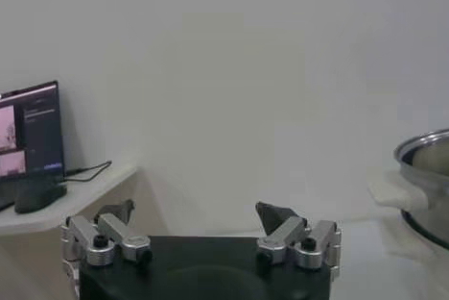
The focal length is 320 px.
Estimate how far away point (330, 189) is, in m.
0.69
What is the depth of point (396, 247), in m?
0.34
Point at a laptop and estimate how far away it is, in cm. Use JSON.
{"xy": [12, 160], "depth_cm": 87.3}
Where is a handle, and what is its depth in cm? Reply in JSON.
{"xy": [394, 193], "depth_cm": 32.9}
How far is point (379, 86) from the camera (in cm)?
64.9
